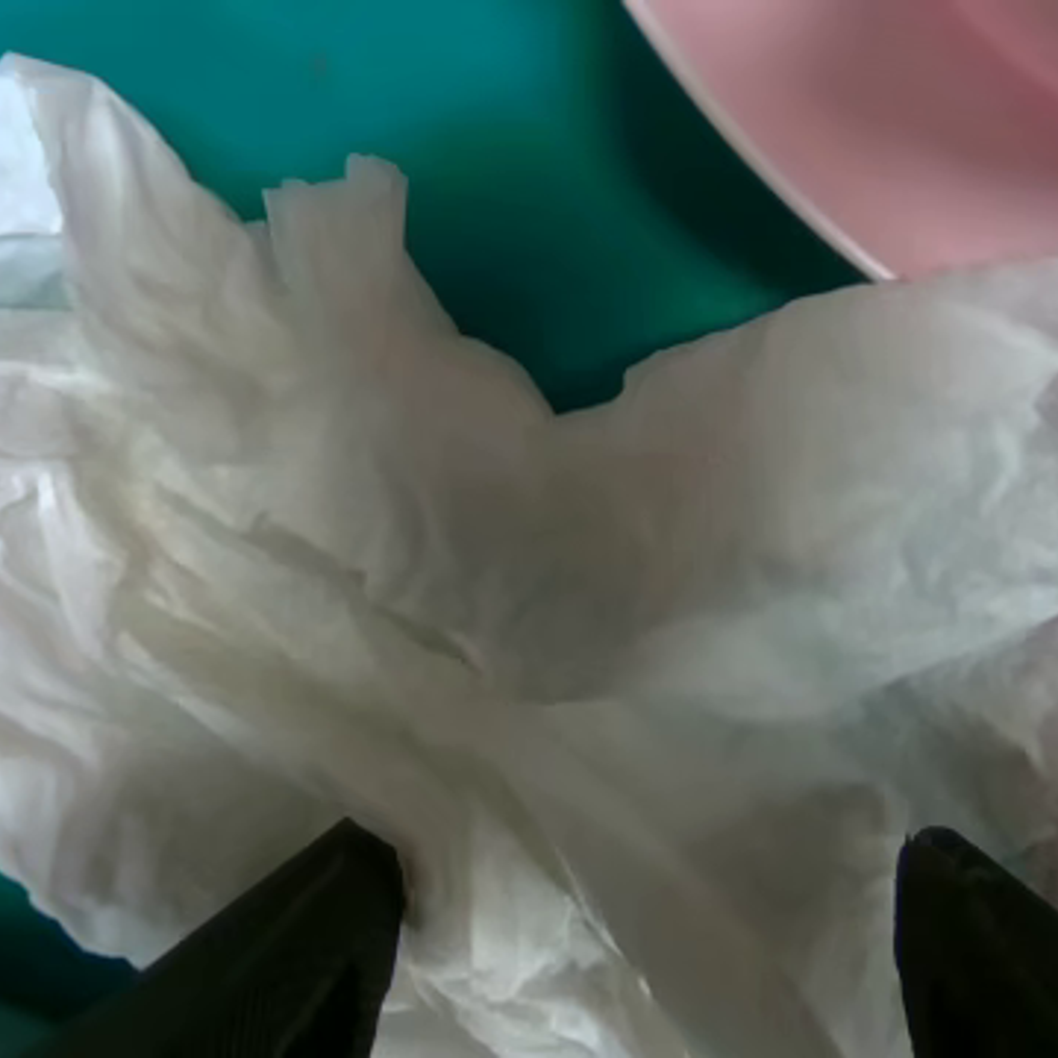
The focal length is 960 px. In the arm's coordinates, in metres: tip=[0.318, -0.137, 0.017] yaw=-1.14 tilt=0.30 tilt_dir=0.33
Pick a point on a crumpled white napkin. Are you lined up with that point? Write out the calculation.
Crumpled white napkin: at (592, 589)
Spot straight below the gripper: (643, 869)
Error right in the image: about -0.005 m
Error up in the image: about 0.029 m
Image right, in the arm's axes = (cos(yaw), sin(yaw)) = (cos(-1.14), sin(-1.14)) = (0.418, -0.909)
Image up, in the arm's axes = (-sin(yaw), cos(yaw)) = (0.909, 0.418)
Move = error right * image right + error up * image up = -0.005 * (0.418, -0.909) + 0.029 * (0.909, 0.418) = (0.024, 0.017) m
Goal = tip + move = (0.318, -0.137) + (0.024, 0.017) = (0.342, -0.120) m
Length of the move = sqrt(0.024^2 + 0.017^2) = 0.029 m
Lined up (within 0.02 m)? 0.029 >= 0.02, so no
